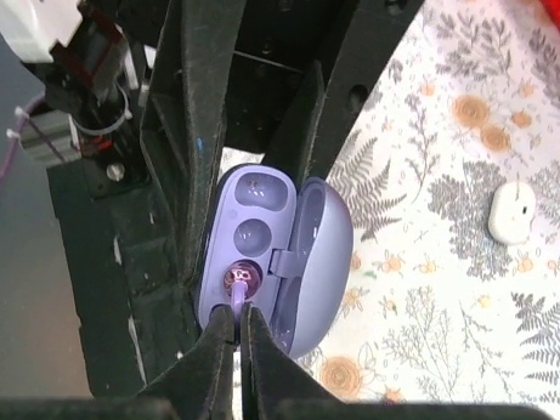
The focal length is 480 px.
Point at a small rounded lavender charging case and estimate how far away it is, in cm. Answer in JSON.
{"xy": [295, 237], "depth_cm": 16.4}
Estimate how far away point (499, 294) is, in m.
0.473
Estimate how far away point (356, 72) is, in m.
0.169
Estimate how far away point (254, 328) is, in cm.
12.1
